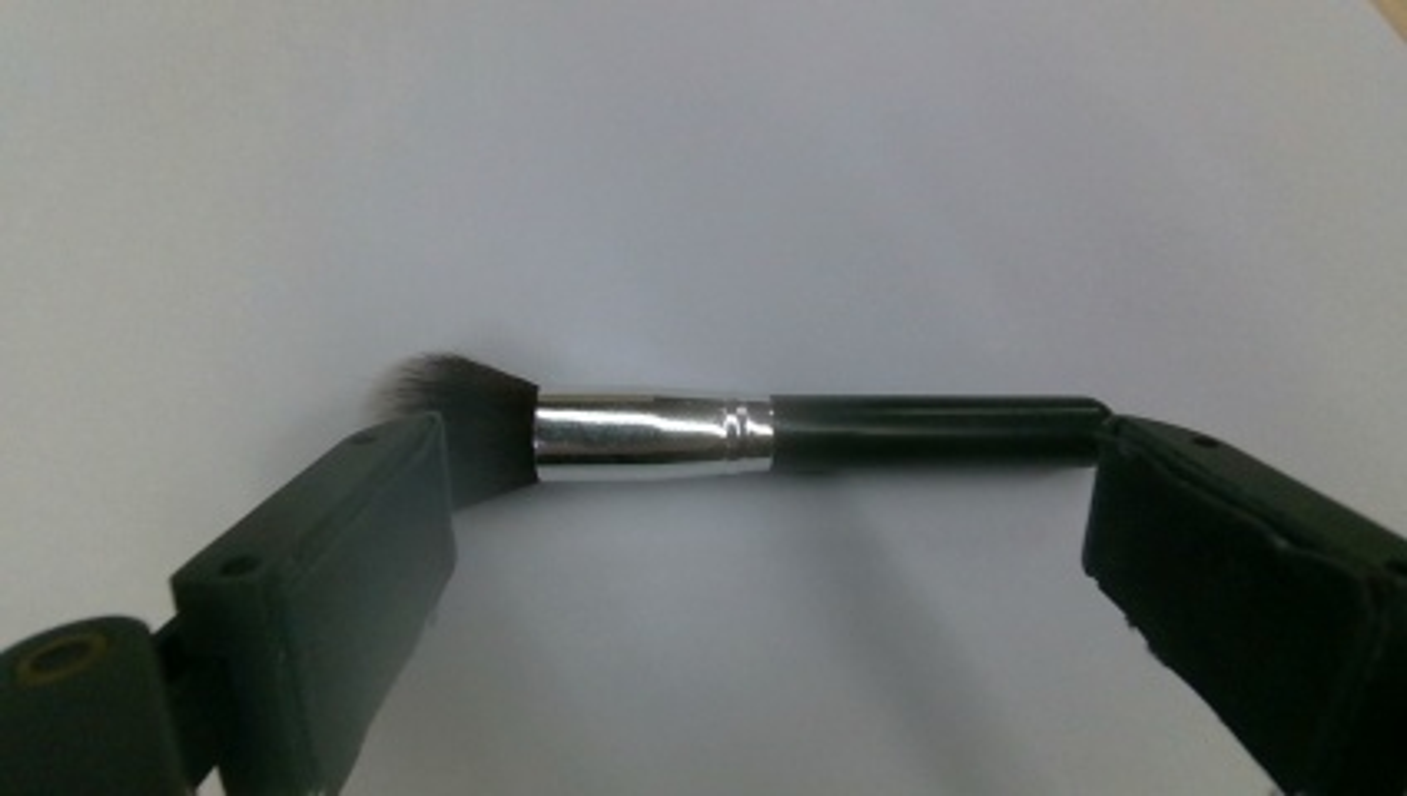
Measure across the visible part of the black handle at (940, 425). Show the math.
Actual span ≈ 1.4 cm
Endpoints: (940, 399), (940, 462)
Span in the image = 462 - 399 = 63 px
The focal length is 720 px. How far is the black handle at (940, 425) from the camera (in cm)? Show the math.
Distance = focal length × actual span / span in the image = 720 × 1.4 / 63 = 16.0 cm
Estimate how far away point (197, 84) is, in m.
0.188
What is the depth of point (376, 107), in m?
0.188
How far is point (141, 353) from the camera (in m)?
0.172
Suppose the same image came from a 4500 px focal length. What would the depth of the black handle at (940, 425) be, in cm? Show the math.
Distance = focal length × actual span / span in the image = 4500 × 1.4 / 63 = 100.0 cm
